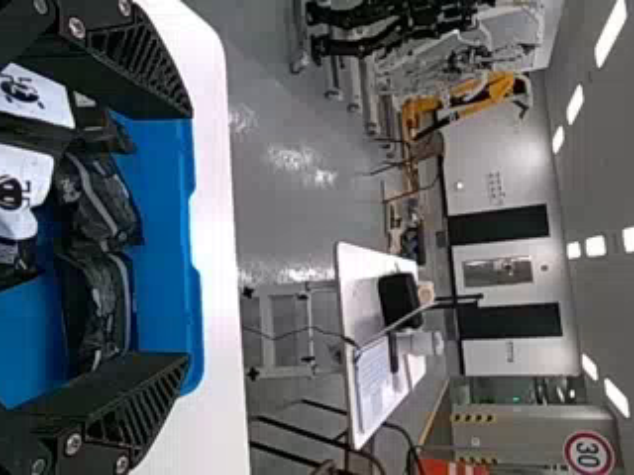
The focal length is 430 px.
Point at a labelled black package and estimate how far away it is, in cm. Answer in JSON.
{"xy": [98, 276], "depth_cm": 35.4}
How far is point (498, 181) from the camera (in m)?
8.448
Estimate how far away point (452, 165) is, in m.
8.691
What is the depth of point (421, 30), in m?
3.039
